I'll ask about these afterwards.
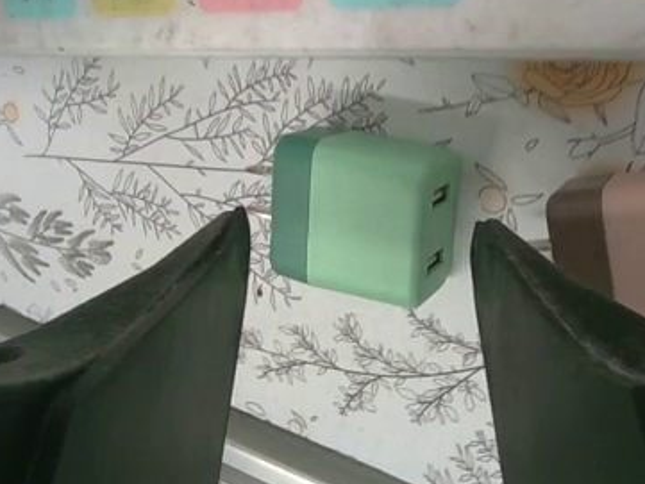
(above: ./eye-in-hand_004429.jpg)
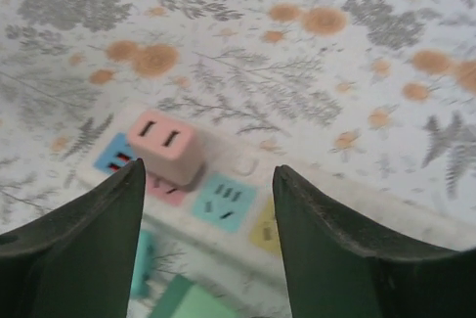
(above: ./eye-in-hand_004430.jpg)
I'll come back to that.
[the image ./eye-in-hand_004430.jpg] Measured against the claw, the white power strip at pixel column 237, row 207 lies right.
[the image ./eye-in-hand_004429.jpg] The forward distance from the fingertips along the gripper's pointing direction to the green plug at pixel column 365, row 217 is 2 centimetres.
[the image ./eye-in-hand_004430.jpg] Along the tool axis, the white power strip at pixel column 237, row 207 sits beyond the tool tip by 4 centimetres.
